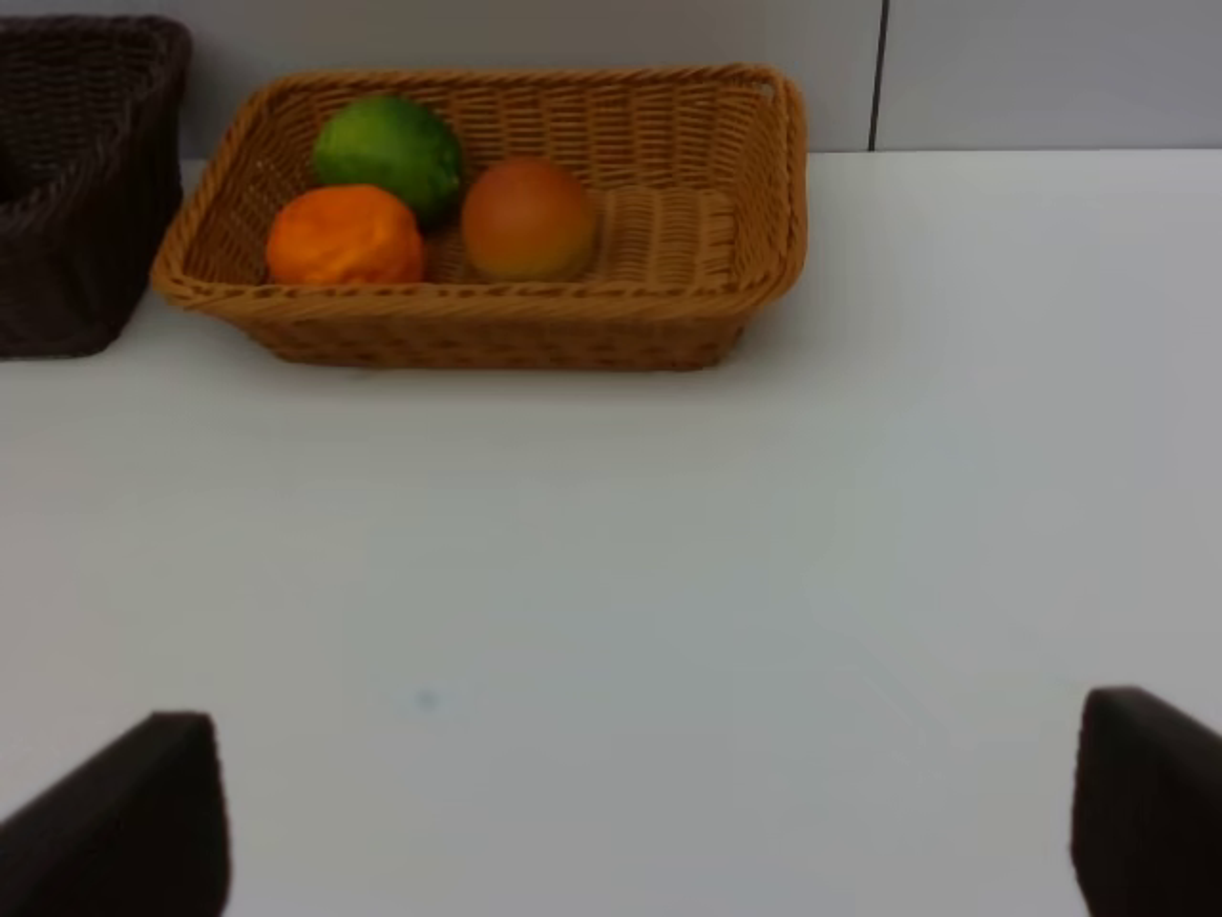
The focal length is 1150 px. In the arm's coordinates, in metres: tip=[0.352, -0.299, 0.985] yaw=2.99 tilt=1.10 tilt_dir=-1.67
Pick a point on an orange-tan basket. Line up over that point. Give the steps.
Orange-tan basket: at (480, 335)
Going straight down, the gripper lands: below the picture
Error right in the picture ≈ -0.086 m
Error up in the picture ≈ 0.337 m
Picture right, in the arm's axes = (cos(yaw), sin(yaw)) = (cos(2.99), sin(2.99)) = (-0.989, 0.151)
Picture up, in the arm's axes = (-sin(yaw), cos(yaw)) = (-0.151, -0.989)
Move = error right · picture right + error up · picture up = -0.086 · (-0.989, 0.151) + 0.337 · (-0.151, -0.989) = (0.034, -0.346) m
New position = tip + move = (0.352, -0.299) + (0.034, -0.346) = (0.386, -0.645) m
Distance to move = √(0.034² + (-0.346)²) = 0.348 m
Already lined up (within 0.02 m)? 0.348 ≥ 0.02, so no
